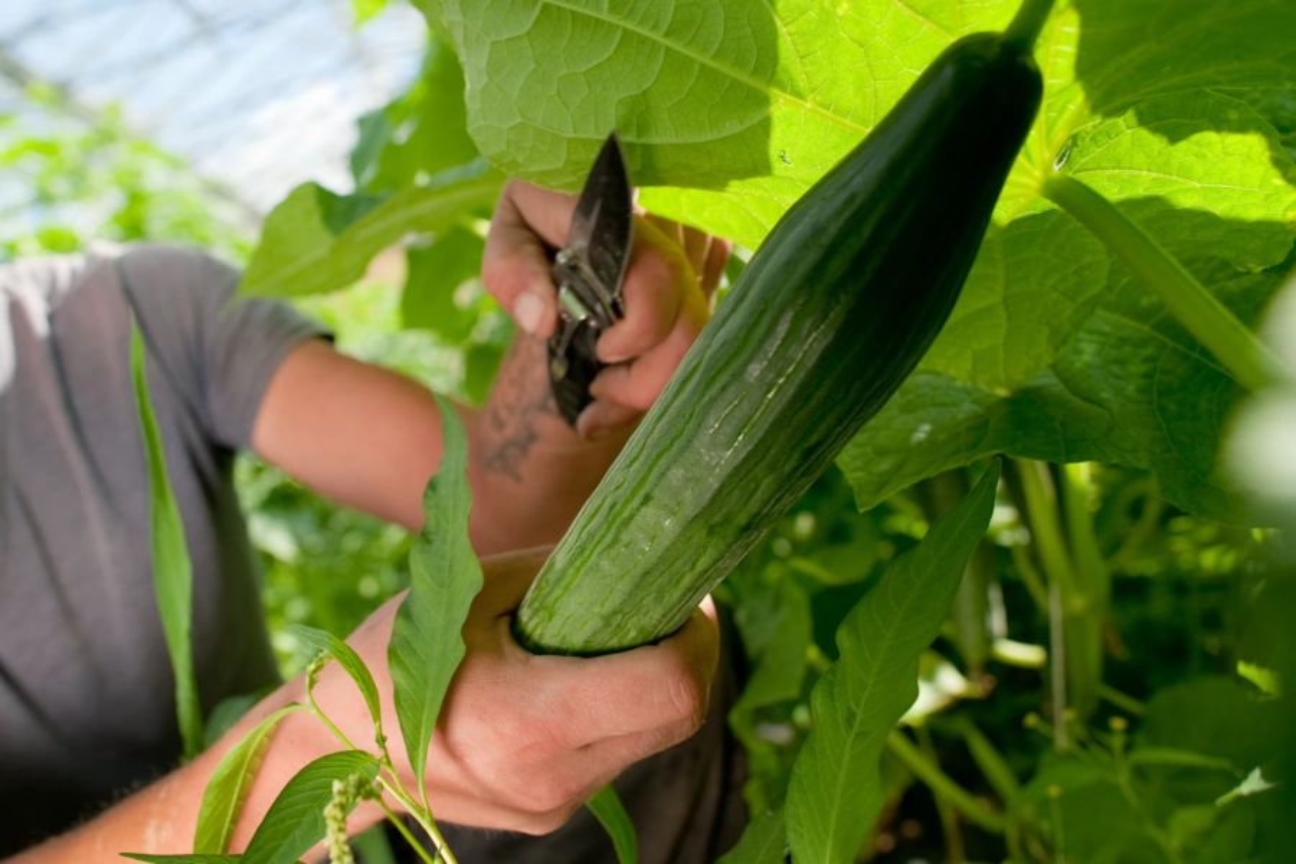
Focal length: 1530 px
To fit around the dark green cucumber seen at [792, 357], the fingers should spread 5.7 centimeters.
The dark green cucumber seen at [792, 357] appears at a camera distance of 47.7 centimeters.
